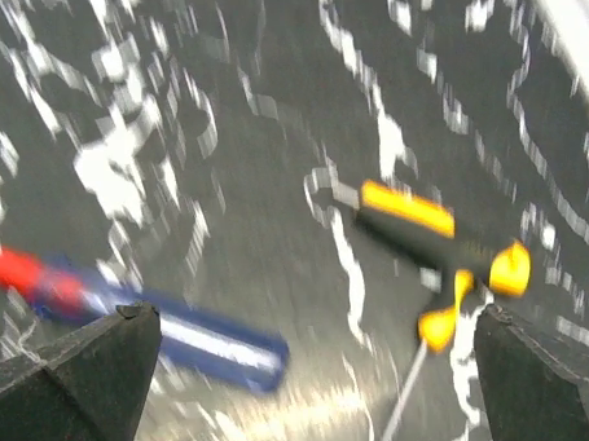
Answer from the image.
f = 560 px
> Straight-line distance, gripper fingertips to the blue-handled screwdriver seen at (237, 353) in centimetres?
Around 6.7 cm.
